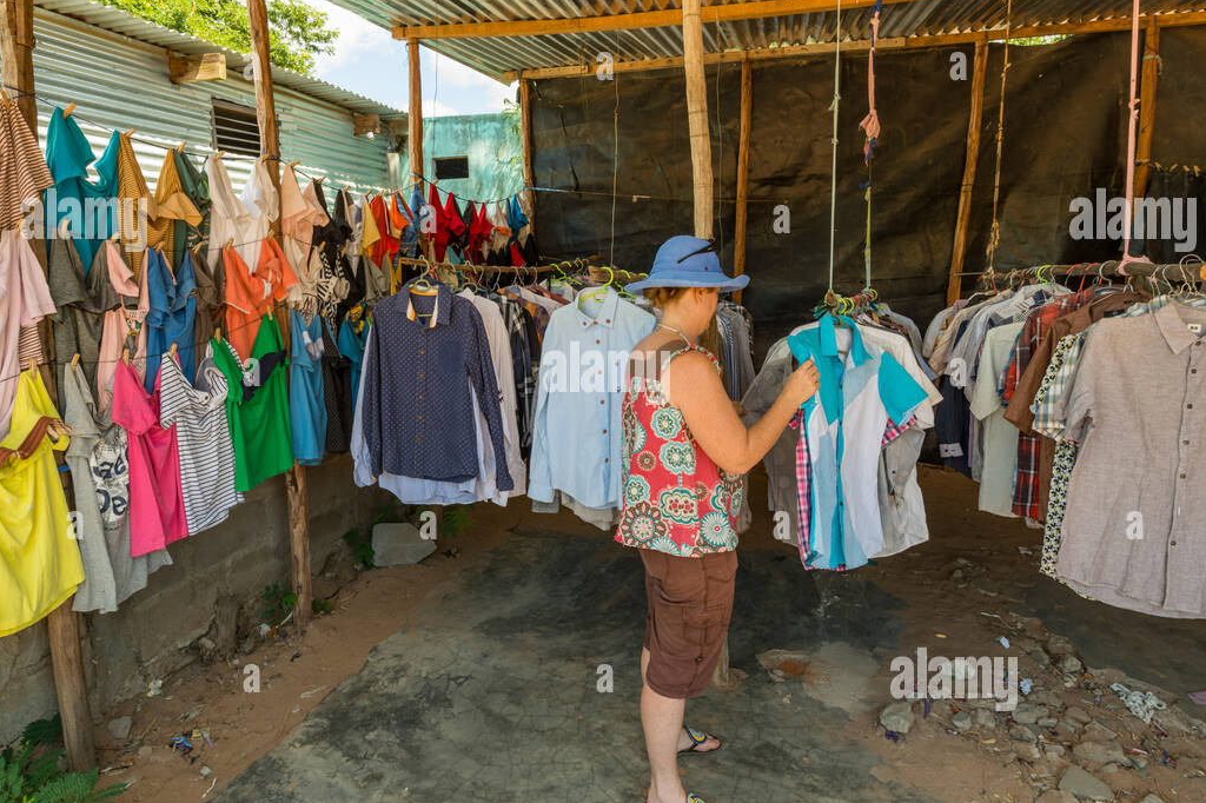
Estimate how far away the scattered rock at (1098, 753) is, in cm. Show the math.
Opposite edges: (1073, 752), (1125, 754)
Physical size ~ 24.3 cm
Apparent size = sqrt((1125 - 1073)**2 + (754 - 752)**2) = 52 px
Focal length ~ 760 px
Distance from the camera = focal length * physical size / apparent size = 760 * 24.3 / 52 = 355.2 cm
